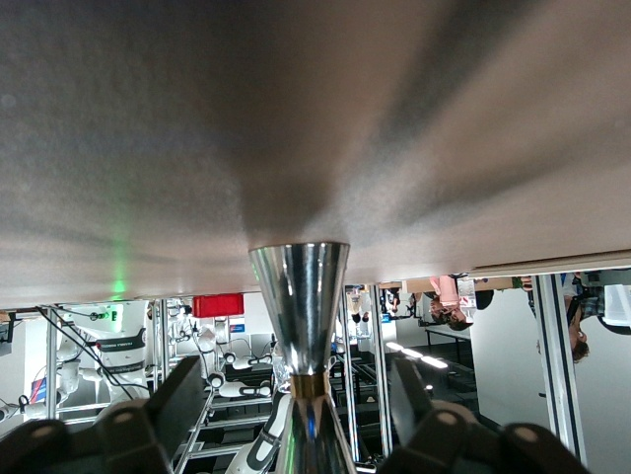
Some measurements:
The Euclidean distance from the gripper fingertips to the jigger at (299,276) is 54 millimeters.
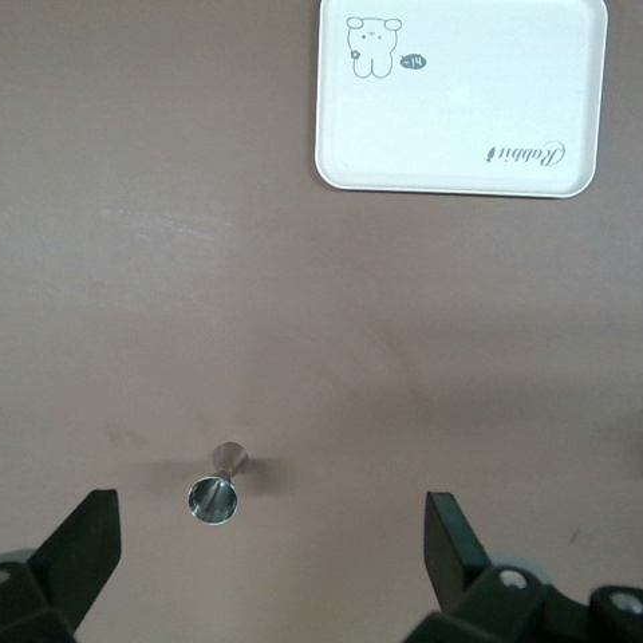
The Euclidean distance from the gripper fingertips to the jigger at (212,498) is 354 millimeters.
